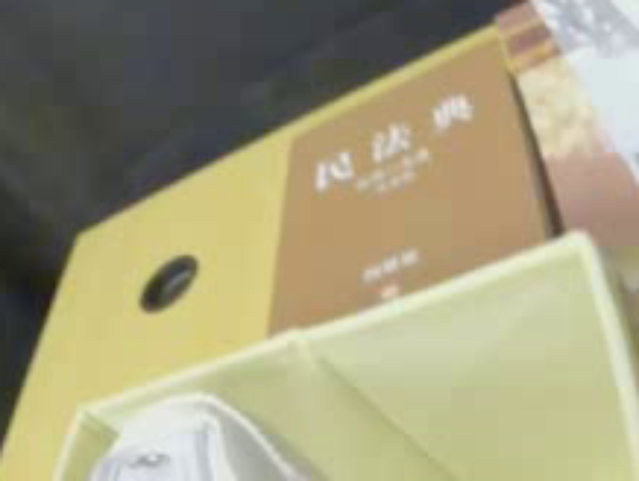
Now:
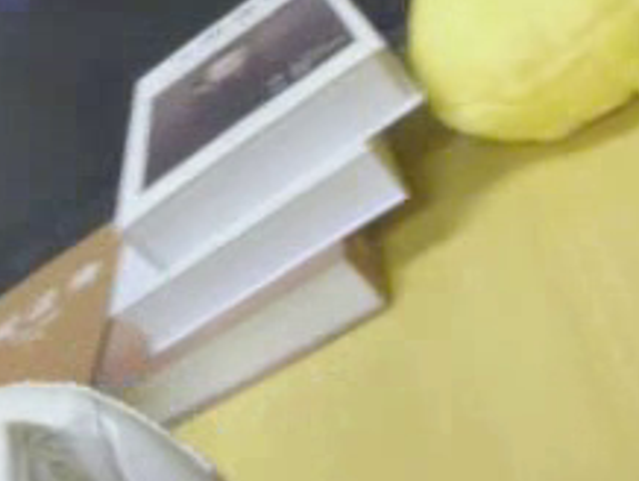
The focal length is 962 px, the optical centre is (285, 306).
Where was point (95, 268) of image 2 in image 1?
[465, 102]
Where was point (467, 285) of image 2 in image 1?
out of view
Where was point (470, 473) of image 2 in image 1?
out of view
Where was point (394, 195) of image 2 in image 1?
out of view
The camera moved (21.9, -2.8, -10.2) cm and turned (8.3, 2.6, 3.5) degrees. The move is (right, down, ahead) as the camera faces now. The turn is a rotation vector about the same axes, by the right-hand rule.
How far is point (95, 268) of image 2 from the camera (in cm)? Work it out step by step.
Same point in image 1: (465, 102)
Lens distortion: too large to triangulate
Estimated depth ≈ 67.0 cm
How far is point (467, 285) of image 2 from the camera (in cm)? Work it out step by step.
Same point in image 1: out of view, so can't triangulate
Estimated depth ≈ 46.5 cm
